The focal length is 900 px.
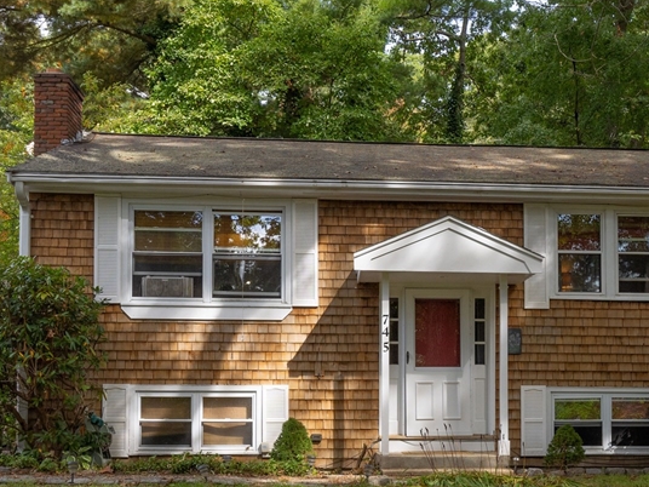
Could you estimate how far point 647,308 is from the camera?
37.2 feet

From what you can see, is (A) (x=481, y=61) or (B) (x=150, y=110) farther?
(A) (x=481, y=61)

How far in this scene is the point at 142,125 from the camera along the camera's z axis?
22222 mm

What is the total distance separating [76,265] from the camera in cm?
1146

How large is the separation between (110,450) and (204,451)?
1.10m

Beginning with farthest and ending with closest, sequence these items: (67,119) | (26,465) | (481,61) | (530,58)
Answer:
(481,61) → (530,58) → (67,119) → (26,465)

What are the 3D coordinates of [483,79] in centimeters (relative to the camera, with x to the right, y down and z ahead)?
(479, -495, 2658)

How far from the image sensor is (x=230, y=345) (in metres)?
11.4

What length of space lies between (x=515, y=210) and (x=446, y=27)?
53.4 ft

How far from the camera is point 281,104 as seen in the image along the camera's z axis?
927 inches

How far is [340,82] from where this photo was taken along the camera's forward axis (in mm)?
22955

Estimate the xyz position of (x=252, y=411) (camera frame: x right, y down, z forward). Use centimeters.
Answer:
(-87, 208, 1139)

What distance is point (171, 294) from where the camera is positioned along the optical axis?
1151cm

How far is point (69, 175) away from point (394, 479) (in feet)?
17.2

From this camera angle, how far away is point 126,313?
11.4 metres

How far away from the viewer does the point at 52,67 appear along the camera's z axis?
2393cm

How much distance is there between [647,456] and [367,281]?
4.27m

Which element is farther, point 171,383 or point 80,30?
point 80,30

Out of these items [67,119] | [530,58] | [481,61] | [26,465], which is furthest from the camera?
[481,61]

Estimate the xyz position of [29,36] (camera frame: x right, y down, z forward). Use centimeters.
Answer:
(-743, -527, 2384)

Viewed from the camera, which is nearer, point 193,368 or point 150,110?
point 193,368

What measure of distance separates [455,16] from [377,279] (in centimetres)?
1695

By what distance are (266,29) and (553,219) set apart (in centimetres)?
1274
